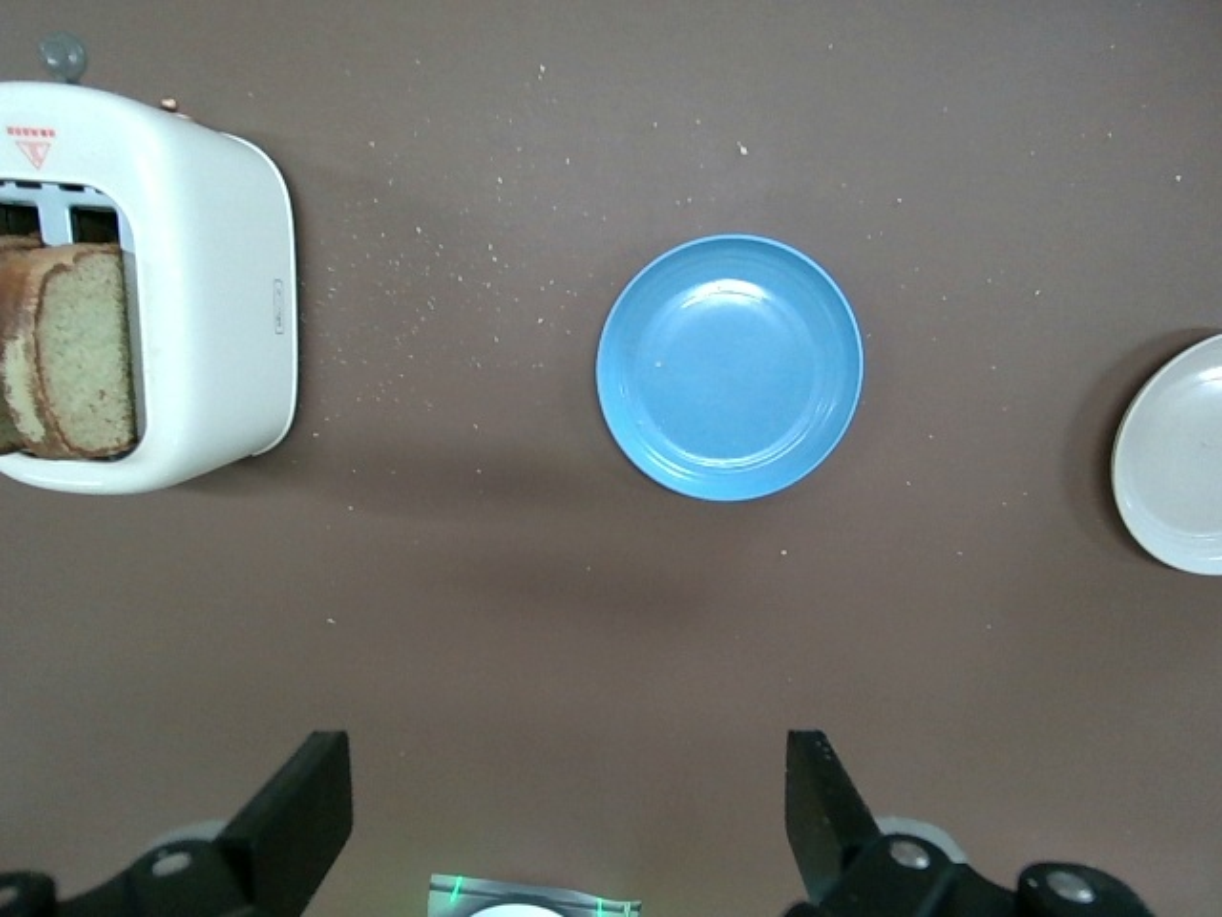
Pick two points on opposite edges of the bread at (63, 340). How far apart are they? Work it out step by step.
True size ≈ 10.2 cm
Endpoints: (56, 248), (72, 457)
Size in the image = √((72 - 56)² + (457 - 248)²) = 210 px
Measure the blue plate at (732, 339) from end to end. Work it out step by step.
True size ≈ 19.8 cm
Endpoints: (596, 367), (862, 367)
Size in the image = 862 - 596 = 266 px
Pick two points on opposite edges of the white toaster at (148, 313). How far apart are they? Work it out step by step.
True size ≈ 21.1 cm
Endpoints: (148, 107), (148, 490)
Size in the image = 490 - 107 = 383 px
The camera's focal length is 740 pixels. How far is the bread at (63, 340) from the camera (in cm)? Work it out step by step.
Distance = focal length × true size / size in the image = 740 × 10.2 / 210 = 35.9 cm
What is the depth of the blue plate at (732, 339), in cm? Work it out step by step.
Distance = focal length × true size / size in the image = 740 × 19.8 / 266 = 55.1 cm
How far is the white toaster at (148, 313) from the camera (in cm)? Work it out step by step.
Distance = focal length × true size / size in the image = 740 × 21.1 / 383 = 40.8 cm
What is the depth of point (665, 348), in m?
0.561
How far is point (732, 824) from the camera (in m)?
0.665
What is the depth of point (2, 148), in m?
0.381
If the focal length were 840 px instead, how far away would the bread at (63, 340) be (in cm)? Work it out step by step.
Distance = focal length × true size / size in the image = 840 × 10.2 / 210 = 40.8 cm
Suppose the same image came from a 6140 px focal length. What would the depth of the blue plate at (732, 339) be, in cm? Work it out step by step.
Distance = focal length × true size / size in the image = 6140 × 19.8 / 266 = 457.0 cm
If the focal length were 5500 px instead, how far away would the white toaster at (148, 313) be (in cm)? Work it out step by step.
Distance = focal length × true size / size in the image = 5500 × 21.1 / 383 = 303.0 cm
